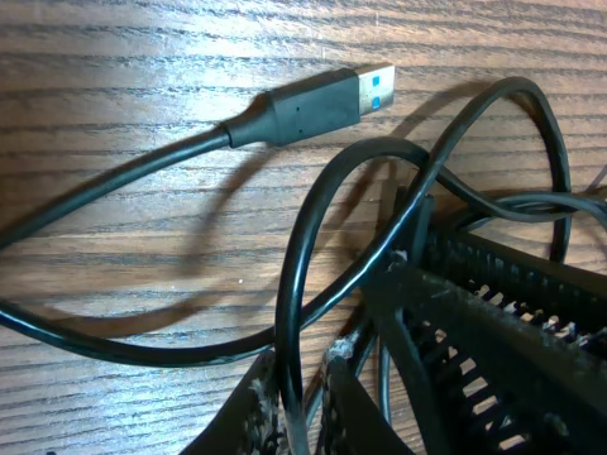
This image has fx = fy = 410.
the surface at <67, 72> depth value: 88 millimetres
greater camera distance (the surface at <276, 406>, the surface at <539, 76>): the surface at <539, 76>
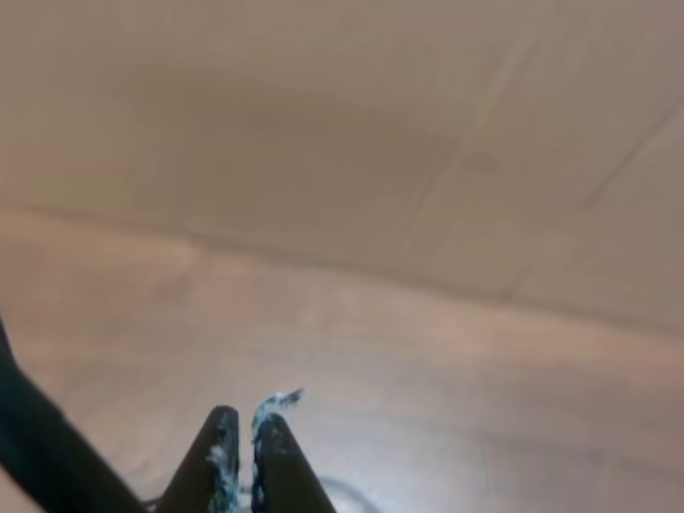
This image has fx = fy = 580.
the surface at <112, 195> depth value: 614 millimetres
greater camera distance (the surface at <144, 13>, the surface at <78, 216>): the surface at <78, 216>
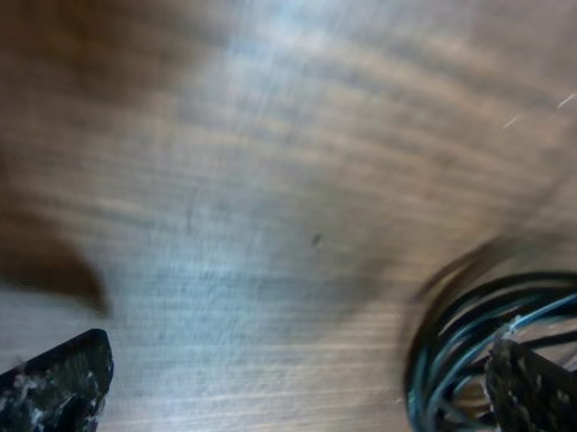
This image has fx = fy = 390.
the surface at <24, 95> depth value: 74 millimetres
